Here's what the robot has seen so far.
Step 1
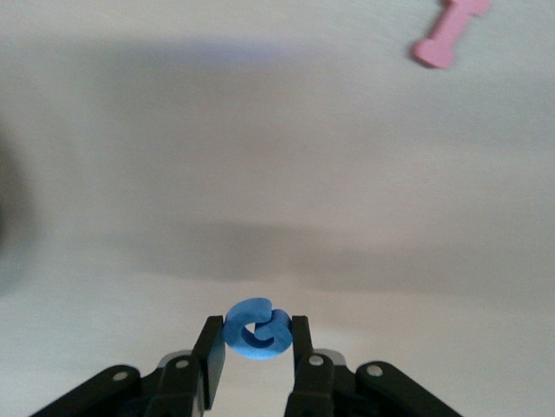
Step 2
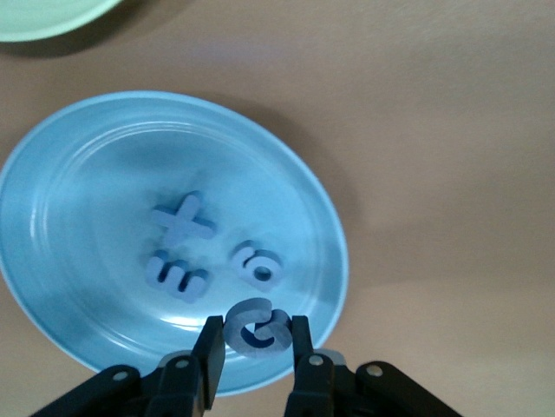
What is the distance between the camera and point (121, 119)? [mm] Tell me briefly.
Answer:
The camera is separated from point (121, 119) by 170mm.
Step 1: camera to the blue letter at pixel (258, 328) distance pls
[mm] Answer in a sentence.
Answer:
The picture puts the blue letter at pixel (258, 328) at a depth of 144mm.
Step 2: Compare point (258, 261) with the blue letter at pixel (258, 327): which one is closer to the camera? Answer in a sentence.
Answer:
In the comparison between point (258, 261) and the blue letter at pixel (258, 327), the closer to the camera is the blue letter at pixel (258, 327).
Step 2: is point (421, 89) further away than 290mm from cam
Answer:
no
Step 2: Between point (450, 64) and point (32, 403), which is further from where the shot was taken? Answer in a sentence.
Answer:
When point (32, 403) and point (450, 64) are compared by camera distance, the farther is point (32, 403).
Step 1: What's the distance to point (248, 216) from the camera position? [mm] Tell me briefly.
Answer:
Point (248, 216) sits 199mm from the camera.
